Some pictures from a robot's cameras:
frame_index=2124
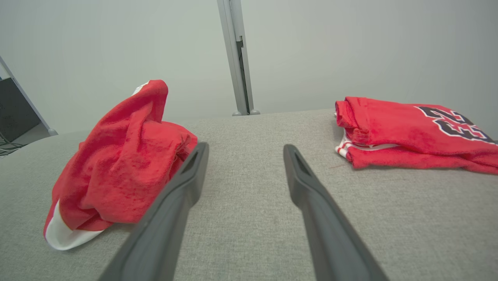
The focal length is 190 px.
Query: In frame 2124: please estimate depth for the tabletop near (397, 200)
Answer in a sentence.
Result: In camera coordinates, the tabletop near (397, 200) has a depth of 198 mm.
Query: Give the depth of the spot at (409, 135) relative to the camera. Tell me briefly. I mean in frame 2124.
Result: The spot at (409, 135) sits 240 mm from the camera.
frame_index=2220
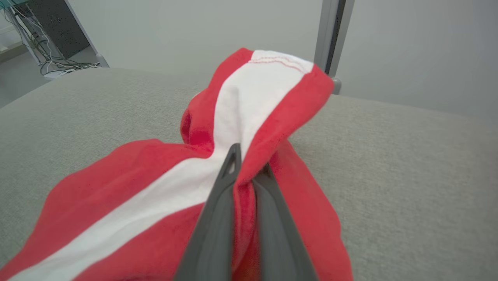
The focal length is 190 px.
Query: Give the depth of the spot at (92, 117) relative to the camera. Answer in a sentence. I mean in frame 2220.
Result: Measured from the camera, the spot at (92, 117) is 278 mm away.
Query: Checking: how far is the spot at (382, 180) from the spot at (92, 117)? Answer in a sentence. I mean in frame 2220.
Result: In the real scene, the spot at (382, 180) and the spot at (92, 117) are separated by 378 mm, point to point.
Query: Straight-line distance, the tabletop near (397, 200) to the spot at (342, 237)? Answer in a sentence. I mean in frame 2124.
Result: A string stretched from the tabletop near (397, 200) to the spot at (342, 237) would measure 191 mm.
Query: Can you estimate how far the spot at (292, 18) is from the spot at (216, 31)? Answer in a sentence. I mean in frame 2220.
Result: The distance from the spot at (216, 31) to the spot at (292, 18) is 232 mm.
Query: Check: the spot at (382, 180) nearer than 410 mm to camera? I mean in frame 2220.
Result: Yes
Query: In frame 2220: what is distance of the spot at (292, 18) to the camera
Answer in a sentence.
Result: The image puts the spot at (292, 18) at a depth of 465 mm.
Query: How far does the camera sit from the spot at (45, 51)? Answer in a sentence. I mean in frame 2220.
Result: The range from the camera to the spot at (45, 51) is 1531 mm.
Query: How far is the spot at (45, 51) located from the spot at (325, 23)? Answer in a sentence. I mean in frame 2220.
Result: The spot at (45, 51) and the spot at (325, 23) are 2256 mm apart.
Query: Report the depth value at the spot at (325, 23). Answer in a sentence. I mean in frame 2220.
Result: The camera is separated from the spot at (325, 23) by 447 mm.
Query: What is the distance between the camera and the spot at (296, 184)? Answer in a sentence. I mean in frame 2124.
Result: Along the camera's viewing axis, the spot at (296, 184) is 85 mm out.
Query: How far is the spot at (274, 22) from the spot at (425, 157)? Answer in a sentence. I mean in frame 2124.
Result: Between the spot at (274, 22) and the spot at (425, 157), the distance is 519 mm.
